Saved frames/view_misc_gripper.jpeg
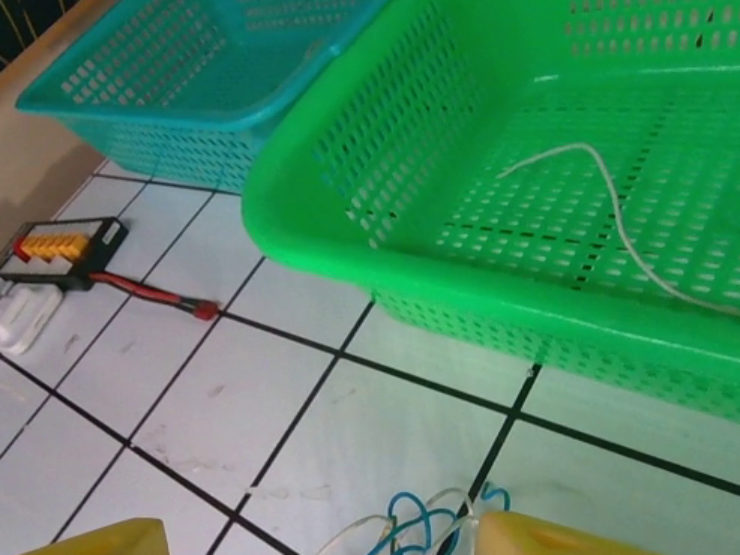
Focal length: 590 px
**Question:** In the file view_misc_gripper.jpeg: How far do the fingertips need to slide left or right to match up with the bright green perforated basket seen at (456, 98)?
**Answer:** Right by 3 inches.

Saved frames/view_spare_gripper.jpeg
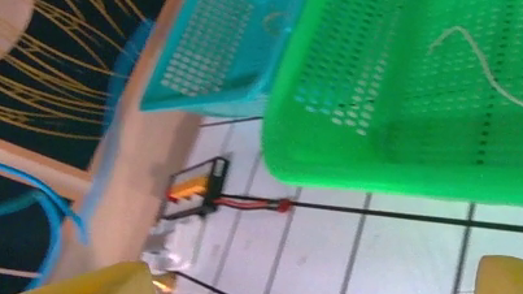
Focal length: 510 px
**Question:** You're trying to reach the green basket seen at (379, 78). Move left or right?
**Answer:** Right.

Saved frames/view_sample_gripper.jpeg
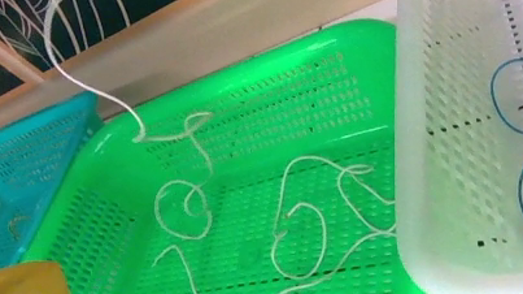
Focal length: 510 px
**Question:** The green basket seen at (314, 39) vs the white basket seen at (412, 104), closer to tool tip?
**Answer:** The white basket.

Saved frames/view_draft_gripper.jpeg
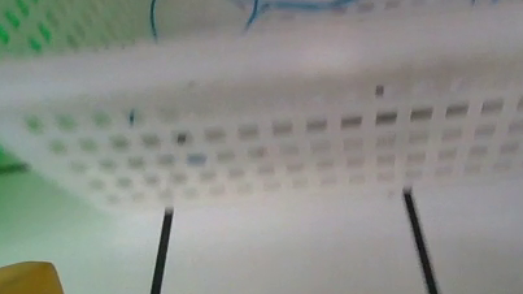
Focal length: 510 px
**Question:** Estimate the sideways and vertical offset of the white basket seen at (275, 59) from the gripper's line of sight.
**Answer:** Left by 0 inches, up by 1 inch.

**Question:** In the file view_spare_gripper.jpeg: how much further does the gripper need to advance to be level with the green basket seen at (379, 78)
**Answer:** 13 inches.

